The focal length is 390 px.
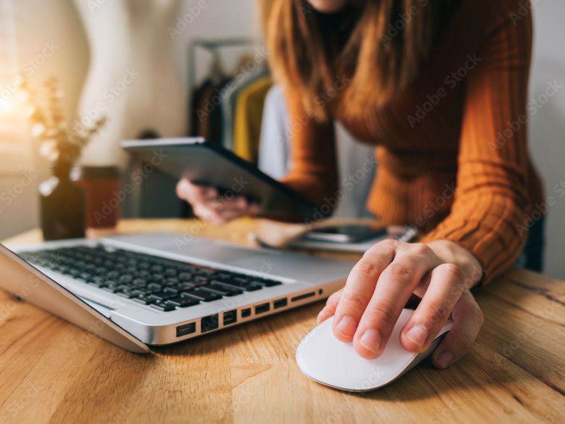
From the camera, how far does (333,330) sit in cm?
31

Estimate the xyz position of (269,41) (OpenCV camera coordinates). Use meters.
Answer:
(-0.04, -0.45, 1.02)

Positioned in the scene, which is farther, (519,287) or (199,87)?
(199,87)

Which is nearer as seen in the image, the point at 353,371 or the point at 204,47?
the point at 353,371

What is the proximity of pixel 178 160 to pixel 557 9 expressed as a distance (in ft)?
4.87

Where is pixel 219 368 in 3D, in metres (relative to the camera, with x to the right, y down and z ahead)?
(-0.05, 0.13, 0.31)

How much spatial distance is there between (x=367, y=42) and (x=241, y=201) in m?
0.43

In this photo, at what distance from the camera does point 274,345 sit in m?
0.35

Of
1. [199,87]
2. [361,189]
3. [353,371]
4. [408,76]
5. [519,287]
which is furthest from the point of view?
[199,87]

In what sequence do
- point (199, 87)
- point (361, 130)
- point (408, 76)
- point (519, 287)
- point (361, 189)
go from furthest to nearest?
1. point (199, 87)
2. point (361, 189)
3. point (361, 130)
4. point (408, 76)
5. point (519, 287)

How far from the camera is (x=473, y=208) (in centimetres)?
58

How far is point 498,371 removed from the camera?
31 centimetres

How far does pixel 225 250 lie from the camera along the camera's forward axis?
681 millimetres

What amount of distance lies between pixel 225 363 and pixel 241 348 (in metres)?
0.03

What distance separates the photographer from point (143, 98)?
1742 millimetres

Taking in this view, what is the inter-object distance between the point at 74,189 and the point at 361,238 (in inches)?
25.7

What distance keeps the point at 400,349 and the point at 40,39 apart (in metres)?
2.15

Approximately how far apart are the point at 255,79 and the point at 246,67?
23cm

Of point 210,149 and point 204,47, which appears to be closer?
point 210,149

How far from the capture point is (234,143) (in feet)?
6.39

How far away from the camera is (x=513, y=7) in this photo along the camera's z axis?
0.69m

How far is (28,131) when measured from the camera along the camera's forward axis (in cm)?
183

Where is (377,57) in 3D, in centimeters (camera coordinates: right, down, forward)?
(20, -32, 82)
